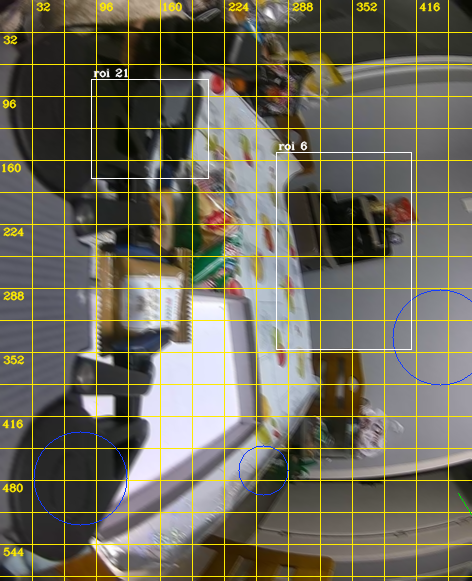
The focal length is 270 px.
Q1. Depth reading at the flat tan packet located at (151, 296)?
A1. 0.4 feet.

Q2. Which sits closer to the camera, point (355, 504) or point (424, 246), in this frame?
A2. Point (424, 246).

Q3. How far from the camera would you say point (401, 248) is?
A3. 4.6 feet.

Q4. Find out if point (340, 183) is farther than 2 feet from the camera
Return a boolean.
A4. True

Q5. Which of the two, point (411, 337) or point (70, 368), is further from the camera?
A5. Point (411, 337).

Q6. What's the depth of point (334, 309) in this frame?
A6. 5.2 feet.

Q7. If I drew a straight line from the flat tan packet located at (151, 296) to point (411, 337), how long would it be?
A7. 5.4 feet.

